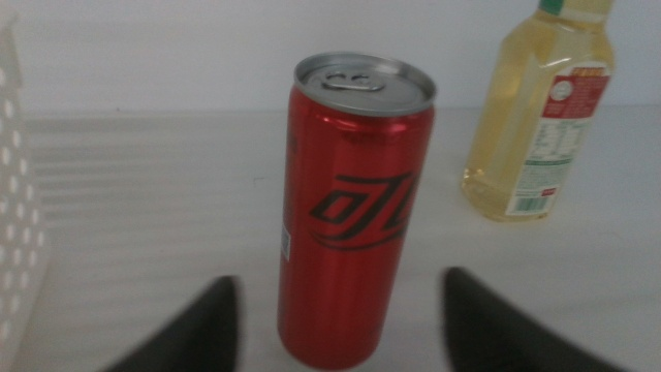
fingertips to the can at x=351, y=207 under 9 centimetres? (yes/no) yes
